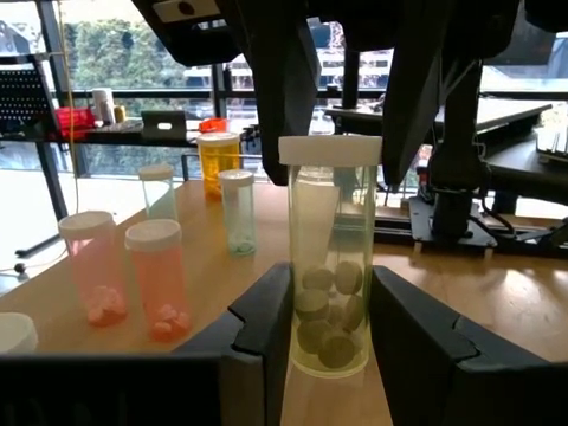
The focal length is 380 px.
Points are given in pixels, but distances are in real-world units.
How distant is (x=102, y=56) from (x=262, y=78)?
406.9 centimetres

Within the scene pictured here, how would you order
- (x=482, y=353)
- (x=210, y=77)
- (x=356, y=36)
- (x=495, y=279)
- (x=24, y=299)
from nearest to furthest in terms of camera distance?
(x=482, y=353), (x=356, y=36), (x=24, y=299), (x=495, y=279), (x=210, y=77)

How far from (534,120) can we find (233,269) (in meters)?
1.24

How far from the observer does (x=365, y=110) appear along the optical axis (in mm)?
1122

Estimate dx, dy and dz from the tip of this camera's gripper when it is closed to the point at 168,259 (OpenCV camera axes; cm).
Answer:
(-7.5, 0.4, 9.5)

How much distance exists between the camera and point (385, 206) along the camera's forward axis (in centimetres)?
81.7

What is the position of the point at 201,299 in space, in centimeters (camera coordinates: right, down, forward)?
(-5.0, 5.3, 23.6)

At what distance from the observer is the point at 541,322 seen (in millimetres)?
435

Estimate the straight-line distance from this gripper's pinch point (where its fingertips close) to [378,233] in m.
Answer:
0.56

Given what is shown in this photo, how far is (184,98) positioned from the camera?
355.2cm

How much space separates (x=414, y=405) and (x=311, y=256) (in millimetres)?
41

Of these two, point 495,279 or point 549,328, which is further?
point 495,279

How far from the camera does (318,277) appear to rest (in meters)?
0.10

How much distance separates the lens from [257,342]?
0.06 meters

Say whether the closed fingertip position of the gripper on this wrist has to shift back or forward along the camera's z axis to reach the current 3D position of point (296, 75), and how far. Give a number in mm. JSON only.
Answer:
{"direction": "forward", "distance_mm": 21}

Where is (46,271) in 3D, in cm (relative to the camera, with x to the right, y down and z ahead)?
(-16.5, 4.1, 27.0)

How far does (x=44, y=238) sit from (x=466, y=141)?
3.12 m

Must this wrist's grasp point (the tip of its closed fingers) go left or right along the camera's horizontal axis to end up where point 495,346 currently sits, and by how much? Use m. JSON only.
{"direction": "right", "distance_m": 0.020}

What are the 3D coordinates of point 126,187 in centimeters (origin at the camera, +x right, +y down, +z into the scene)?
(-154.9, -24.9, 382.3)

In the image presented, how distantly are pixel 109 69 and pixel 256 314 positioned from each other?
4.10m

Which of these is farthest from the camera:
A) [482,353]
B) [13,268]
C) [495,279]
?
[13,268]

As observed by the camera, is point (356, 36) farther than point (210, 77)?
No

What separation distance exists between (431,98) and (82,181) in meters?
4.46

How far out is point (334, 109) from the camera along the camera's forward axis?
3.789 ft

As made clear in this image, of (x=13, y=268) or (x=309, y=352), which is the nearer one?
(x=309, y=352)

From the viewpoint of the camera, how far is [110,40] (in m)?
3.53

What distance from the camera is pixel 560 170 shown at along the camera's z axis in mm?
755
